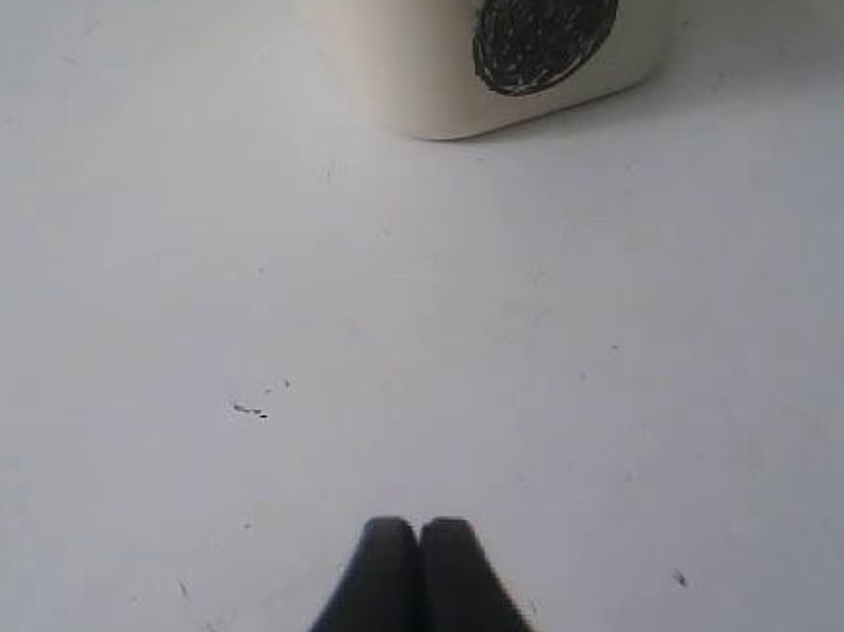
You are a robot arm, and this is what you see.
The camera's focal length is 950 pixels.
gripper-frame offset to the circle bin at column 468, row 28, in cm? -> 2.3 right / 5.3 up / 29.0 forward
